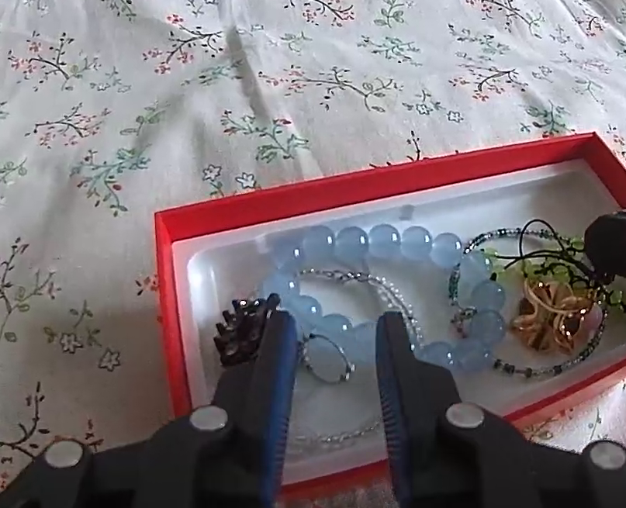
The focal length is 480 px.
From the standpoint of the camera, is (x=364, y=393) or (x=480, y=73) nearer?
(x=364, y=393)

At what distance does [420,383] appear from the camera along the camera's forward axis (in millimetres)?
91

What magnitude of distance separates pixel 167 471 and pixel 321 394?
0.246ft

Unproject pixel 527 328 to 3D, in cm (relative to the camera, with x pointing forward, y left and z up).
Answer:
(14.3, -6.9, -2.5)

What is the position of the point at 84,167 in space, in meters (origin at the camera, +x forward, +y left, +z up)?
(0.224, 0.118, 0.043)

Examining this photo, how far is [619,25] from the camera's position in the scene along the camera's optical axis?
371mm

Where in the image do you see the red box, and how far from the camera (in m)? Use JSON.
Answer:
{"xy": [176, 302], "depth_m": 0.140}

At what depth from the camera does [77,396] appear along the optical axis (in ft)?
0.532

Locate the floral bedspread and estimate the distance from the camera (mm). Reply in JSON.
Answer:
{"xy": [277, 46], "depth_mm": 305}

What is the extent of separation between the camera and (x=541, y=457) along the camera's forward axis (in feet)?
0.233

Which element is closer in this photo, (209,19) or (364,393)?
(364,393)

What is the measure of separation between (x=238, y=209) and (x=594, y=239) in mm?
117

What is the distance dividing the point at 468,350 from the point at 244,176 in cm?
13.5

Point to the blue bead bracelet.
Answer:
[393,240]

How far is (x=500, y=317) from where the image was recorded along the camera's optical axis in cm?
14.2

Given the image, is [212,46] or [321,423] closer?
[321,423]

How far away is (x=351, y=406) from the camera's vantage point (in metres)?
0.135

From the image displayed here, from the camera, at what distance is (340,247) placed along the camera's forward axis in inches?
6.24

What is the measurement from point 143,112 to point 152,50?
0.075 meters

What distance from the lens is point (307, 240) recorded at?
158mm
